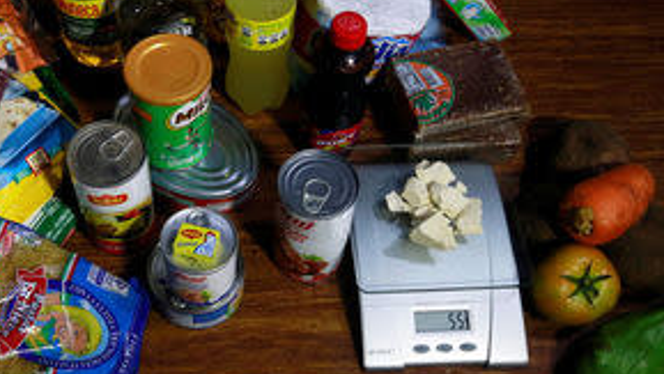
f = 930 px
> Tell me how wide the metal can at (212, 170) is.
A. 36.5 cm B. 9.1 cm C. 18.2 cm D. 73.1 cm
B
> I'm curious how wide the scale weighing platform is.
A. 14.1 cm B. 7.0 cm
A
